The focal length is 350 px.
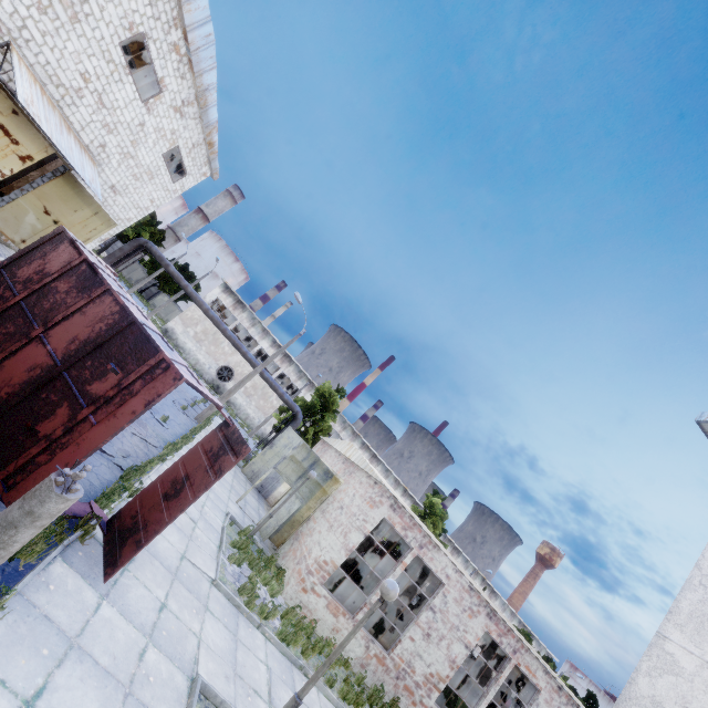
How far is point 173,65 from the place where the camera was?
49.3ft

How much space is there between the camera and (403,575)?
25.7 metres

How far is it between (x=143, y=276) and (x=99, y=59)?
177ft

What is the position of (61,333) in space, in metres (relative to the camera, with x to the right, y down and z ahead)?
(-5.60, -0.39, 6.77)

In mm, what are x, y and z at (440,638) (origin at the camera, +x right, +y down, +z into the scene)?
(3260, 10694, 13289)

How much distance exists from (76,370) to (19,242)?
1443 cm

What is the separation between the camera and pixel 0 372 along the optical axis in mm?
6484

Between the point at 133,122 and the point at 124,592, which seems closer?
the point at 124,592

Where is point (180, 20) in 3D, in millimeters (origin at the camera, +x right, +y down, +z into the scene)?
(-6663, -12837, 13625)

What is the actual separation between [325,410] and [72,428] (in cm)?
2373

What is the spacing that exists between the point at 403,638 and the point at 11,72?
23171 millimetres

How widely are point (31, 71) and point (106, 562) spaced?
1521 cm

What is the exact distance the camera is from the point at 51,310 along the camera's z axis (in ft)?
23.2

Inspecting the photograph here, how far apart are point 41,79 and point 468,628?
25.0 metres

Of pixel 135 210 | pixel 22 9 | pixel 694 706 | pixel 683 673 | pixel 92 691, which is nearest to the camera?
pixel 694 706

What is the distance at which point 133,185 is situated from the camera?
19297mm

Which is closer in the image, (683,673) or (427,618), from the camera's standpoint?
(683,673)

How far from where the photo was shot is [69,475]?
4512mm

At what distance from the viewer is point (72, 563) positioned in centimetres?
565

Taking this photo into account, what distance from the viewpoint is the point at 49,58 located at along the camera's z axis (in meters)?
11.6

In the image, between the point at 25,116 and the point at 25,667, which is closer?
the point at 25,667

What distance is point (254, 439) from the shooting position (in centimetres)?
4009

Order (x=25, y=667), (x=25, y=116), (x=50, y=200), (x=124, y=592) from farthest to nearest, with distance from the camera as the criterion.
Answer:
(x=50, y=200), (x=25, y=116), (x=124, y=592), (x=25, y=667)
